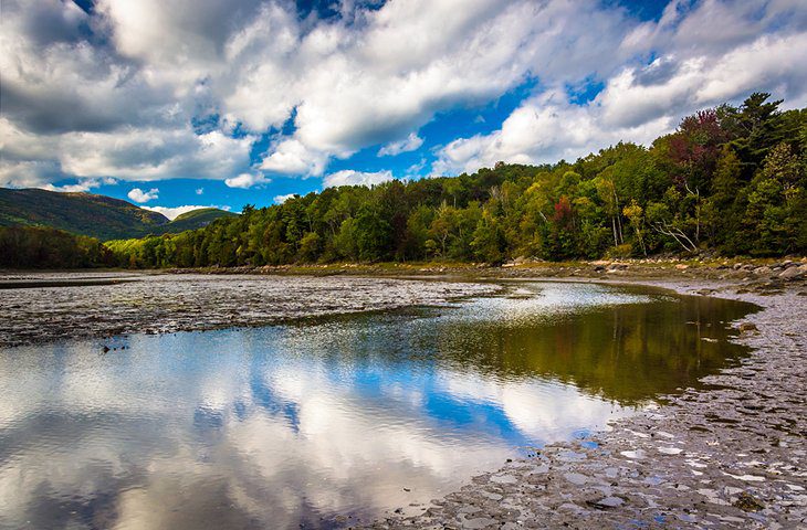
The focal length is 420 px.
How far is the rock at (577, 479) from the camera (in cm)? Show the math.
Edges: (565, 477), (587, 478)
True size: about 36.0 cm
Size in pixels = sqrt((587 - 565)^2 + (478 - 477)^2) = 22 px
Distance = focal length * true size / size in pixels = 420 * 36.0 / 22 = 687.3 cm
